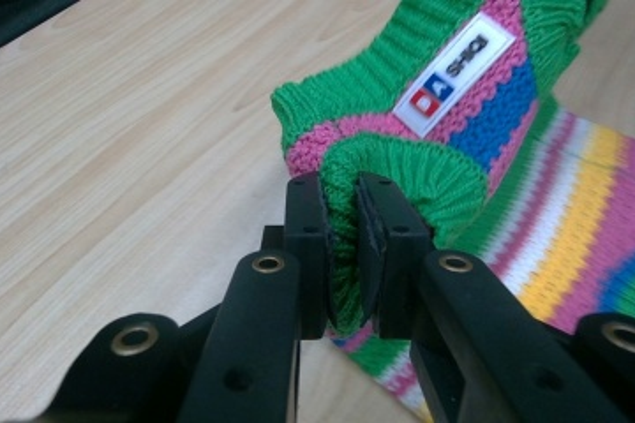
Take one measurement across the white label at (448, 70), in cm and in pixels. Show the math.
Real size ≈ 1.3 cm
Edge pixels: (436, 59), (468, 89)
Size in pixels = sqrt((468 - 436)^2 + (89 - 59)^2) = 44 px
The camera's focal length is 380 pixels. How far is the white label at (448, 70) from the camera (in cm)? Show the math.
Distance = focal length * real size / size in pixels = 380 * 1.3 / 44 = 11.2 cm
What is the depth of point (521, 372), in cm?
4.8
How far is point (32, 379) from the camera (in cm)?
15.2
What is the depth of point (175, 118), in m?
0.220
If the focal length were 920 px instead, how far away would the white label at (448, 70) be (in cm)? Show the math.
Distance = focal length * real size / size in pixels = 920 * 1.3 / 44 = 27.2 cm
